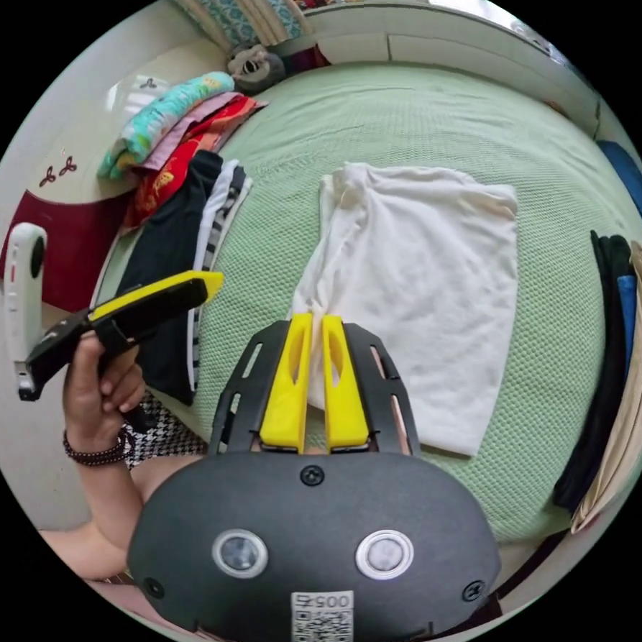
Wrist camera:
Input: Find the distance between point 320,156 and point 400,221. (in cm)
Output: approx. 20.3 cm
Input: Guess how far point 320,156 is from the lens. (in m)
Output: approx. 0.283 m
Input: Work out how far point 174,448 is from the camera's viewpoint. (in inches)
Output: approx. 21.6 in
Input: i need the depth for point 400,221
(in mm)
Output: approx. 215 mm
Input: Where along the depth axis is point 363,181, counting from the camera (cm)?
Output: approx. 22.7 cm
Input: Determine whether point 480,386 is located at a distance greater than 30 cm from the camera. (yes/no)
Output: no
